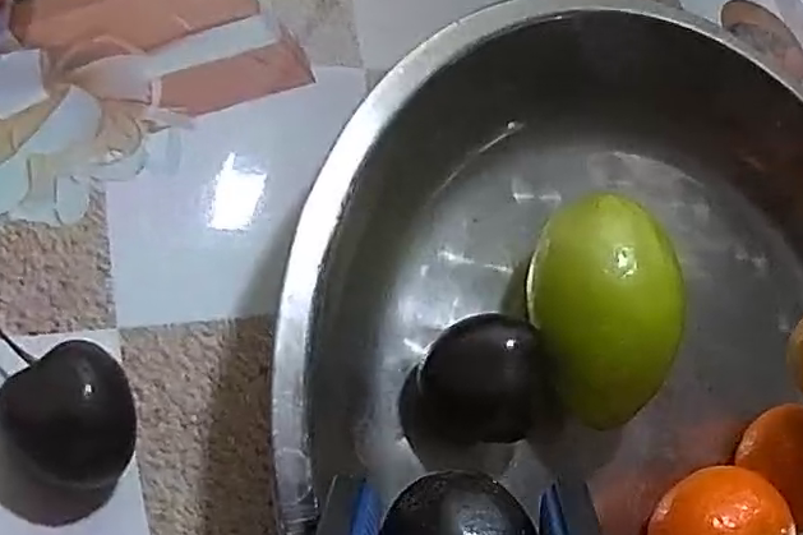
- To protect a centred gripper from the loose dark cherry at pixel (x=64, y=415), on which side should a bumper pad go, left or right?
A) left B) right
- A)
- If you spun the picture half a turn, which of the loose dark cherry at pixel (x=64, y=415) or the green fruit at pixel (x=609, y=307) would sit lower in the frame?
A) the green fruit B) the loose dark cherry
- A)
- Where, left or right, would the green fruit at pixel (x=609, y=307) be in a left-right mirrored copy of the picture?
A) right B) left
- B)
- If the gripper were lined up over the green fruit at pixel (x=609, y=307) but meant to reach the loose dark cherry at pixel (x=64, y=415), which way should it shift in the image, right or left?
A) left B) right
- A)
